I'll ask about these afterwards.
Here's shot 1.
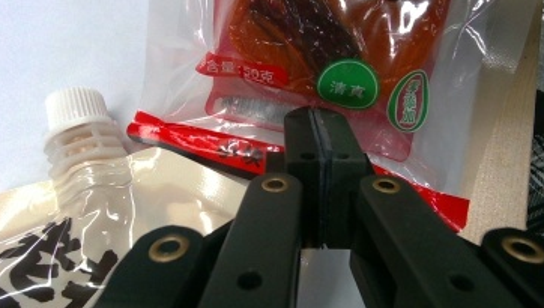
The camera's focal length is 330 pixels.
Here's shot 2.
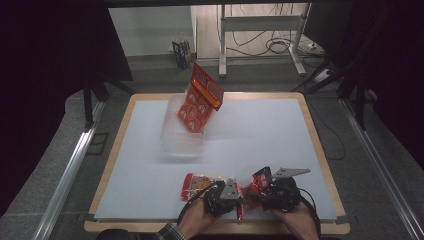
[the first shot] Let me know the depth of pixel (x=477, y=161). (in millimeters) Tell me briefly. 121 millimetres from the camera.
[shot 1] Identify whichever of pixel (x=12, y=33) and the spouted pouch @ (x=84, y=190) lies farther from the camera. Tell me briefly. My answer is pixel (x=12, y=33).
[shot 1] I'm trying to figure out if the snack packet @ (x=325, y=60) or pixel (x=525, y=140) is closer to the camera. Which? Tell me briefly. It looks like the snack packet @ (x=325, y=60) is nearer.
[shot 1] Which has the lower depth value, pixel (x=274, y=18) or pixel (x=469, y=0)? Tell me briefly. The nearer one is pixel (x=274, y=18).
